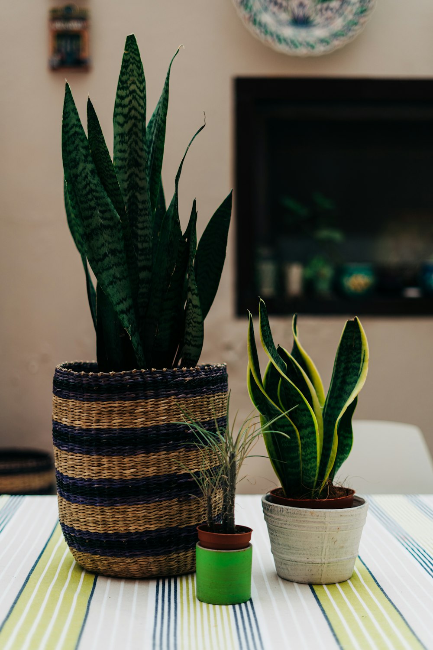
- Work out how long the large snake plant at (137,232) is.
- 38.9 cm
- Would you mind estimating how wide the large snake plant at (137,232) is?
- 18.5 cm
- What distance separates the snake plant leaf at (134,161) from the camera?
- 116.8 cm
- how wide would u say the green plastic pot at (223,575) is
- 7.0 cm
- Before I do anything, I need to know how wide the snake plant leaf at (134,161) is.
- 3.7 cm
